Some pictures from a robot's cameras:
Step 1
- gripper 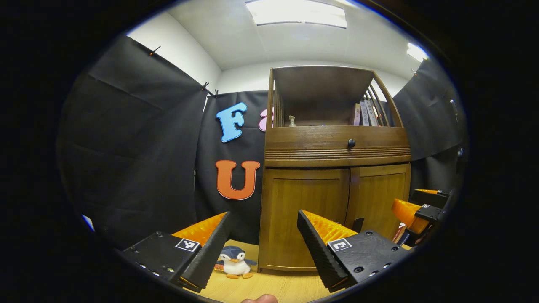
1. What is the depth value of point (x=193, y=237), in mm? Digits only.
73
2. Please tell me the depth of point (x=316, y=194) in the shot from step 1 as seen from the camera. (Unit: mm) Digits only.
352
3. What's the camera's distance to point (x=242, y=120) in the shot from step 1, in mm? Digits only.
896
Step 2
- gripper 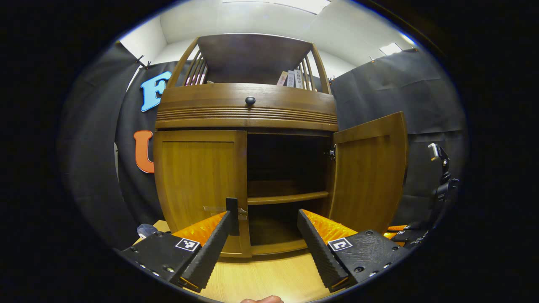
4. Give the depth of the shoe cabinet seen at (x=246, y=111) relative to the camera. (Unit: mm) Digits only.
314
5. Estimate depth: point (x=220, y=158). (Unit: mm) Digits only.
310
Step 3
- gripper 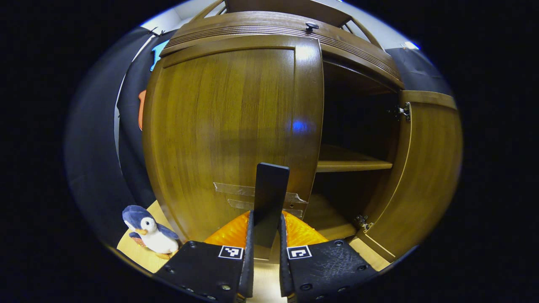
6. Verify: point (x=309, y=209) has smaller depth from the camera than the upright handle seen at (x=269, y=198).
No
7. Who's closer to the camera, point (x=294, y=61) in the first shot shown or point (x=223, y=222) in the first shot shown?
point (x=223, y=222) in the first shot shown
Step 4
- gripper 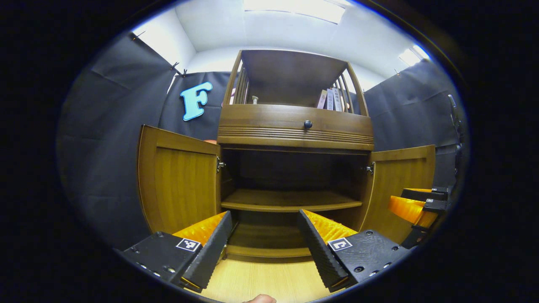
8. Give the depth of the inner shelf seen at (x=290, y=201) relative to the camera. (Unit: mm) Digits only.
453
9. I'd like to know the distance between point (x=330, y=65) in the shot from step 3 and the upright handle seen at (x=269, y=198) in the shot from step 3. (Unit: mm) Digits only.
254
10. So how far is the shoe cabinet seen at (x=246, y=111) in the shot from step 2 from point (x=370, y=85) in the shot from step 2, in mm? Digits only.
820
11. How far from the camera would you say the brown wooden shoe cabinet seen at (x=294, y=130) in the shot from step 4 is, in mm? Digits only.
369
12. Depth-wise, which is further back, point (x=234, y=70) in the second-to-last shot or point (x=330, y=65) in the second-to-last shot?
point (x=330, y=65) in the second-to-last shot
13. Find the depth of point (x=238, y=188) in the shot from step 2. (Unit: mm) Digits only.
323
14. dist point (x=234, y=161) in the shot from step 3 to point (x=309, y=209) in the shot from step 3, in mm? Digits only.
394
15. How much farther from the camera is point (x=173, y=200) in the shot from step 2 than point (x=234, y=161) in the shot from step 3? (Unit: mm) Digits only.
136
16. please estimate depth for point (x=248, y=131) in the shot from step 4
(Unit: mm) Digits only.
367
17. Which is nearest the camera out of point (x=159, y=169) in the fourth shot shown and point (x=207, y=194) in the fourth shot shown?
point (x=159, y=169) in the fourth shot shown
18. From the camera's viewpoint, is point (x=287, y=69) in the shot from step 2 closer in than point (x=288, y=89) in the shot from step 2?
No
